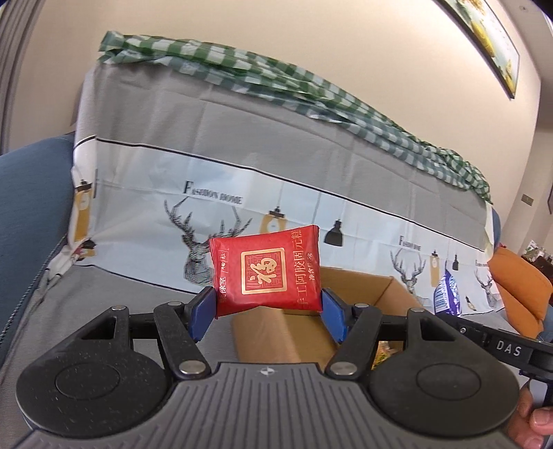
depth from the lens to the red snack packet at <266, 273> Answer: 149 millimetres
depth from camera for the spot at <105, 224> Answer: 451 millimetres
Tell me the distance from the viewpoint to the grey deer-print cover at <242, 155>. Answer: 546 millimetres
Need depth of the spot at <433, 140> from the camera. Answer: 864 millimetres
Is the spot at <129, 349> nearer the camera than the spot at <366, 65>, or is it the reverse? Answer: The spot at <129, 349>
